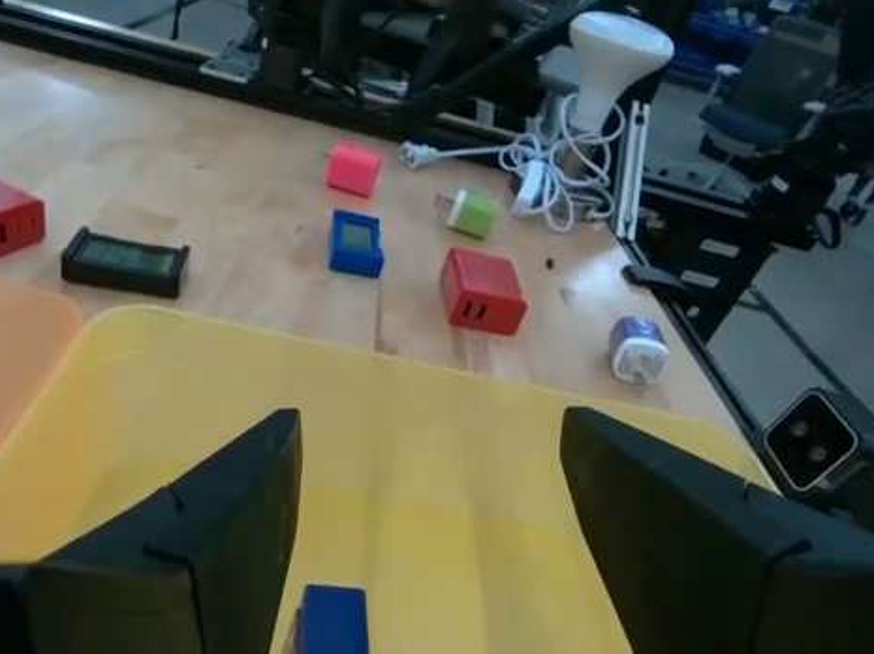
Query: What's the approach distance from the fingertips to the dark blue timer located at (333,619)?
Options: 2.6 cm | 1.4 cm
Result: 1.4 cm
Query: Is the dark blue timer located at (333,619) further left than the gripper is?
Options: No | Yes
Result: Yes
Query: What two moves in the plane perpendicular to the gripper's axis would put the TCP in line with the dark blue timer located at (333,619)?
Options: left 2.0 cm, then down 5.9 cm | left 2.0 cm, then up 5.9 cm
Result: left 2.0 cm, then down 5.9 cm
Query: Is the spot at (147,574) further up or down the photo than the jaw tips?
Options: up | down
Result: down
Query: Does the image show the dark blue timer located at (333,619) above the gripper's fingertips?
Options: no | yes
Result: no
